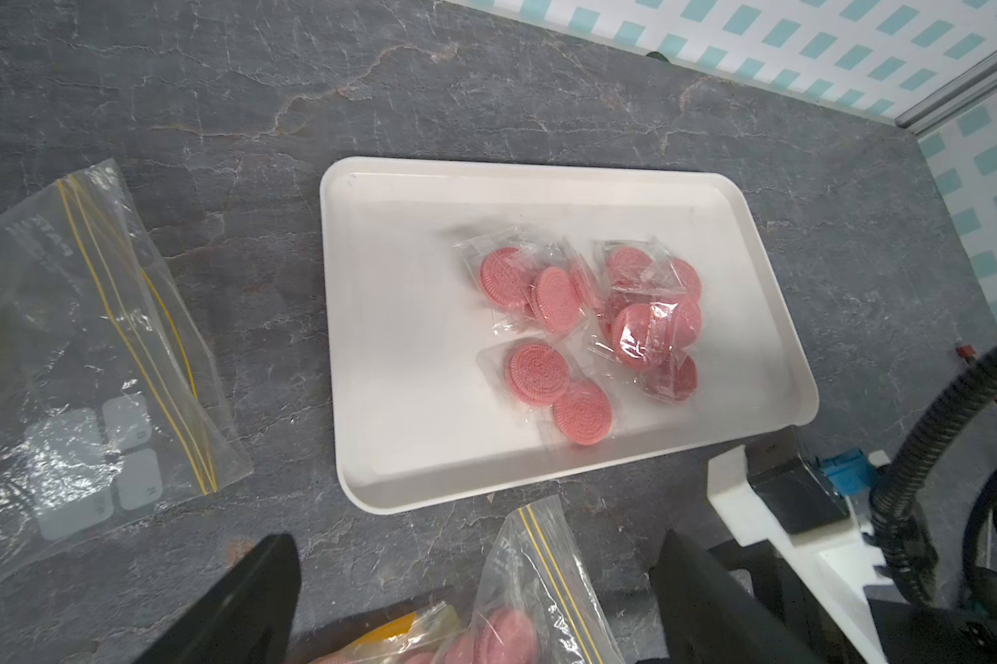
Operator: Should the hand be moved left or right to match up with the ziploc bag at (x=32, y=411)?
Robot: Left
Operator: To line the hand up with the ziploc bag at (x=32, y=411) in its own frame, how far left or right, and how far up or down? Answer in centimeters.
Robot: 23.6 cm left / 6.4 cm down
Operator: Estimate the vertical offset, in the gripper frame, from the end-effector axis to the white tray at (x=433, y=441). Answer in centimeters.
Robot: 11.4 cm down
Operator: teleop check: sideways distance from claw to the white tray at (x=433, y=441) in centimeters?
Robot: 2.5 cm left
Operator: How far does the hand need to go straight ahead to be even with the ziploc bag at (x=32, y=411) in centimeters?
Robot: About 12.7 cm
